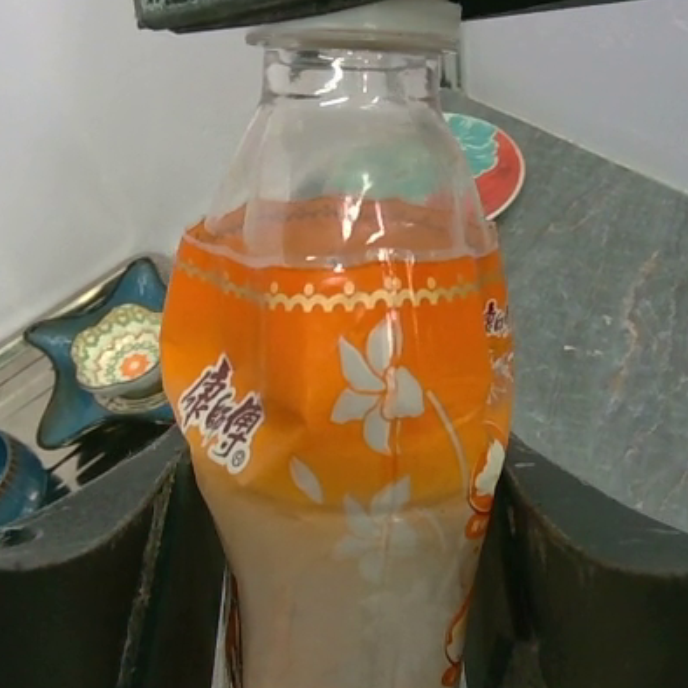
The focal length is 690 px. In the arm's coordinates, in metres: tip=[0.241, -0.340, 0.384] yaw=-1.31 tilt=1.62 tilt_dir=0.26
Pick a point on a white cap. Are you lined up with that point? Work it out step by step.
White cap: at (419, 21)
Where the gripper would land if lowered vertically: (343, 407)
Offset right in the picture ≈ 0.024 m
Offset up in the picture ≈ 0.004 m
Picture right, in the arm's axes = (cos(yaw), sin(yaw)) = (cos(-1.31), sin(-1.31)) = (0.258, -0.966)
Picture up, in the arm's axes = (-sin(yaw), cos(yaw)) = (0.966, 0.258)
Move = offset right * picture right + offset up * picture up = 0.024 * (0.258, -0.966) + 0.004 * (0.966, 0.258) = (0.010, -0.022) m
Target = tip + move = (0.241, -0.340) + (0.010, -0.022) = (0.251, -0.362) m
Distance to move = sqrt(0.010^2 + (-0.022)^2) = 0.024 m
Lined up (within 0.02 m)? 0.024 >= 0.02, so no
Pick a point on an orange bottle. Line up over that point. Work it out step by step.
Orange bottle: at (337, 341)
Where the gripper would land if lowered vertically: (343, 407)
Offset right in the picture ≈ 0.010 m
Offset up in the picture ≈ -0.034 m, after correcting for the viewing angle (in raw pixels, the point is above the landing spot)
Picture right, in the arm's axes = (cos(yaw), sin(yaw)) = (cos(-1.31), sin(-1.31)) = (0.258, -0.966)
Picture up, in the arm's axes = (-sin(yaw), cos(yaw)) = (0.966, 0.258)
Move = offset right * picture right + offset up * picture up = 0.010 * (0.258, -0.966) + (-0.034) * (0.966, 0.258) = (-0.030, -0.018) m
Target = tip + move = (0.241, -0.340) + (-0.030, -0.018) = (0.211, -0.358) m
Distance to move = sqrt((-0.030)^2 + (-0.018)^2) = 0.035 m
Lined up to begin with (within 0.02 m)? 0.035 >= 0.02, so no
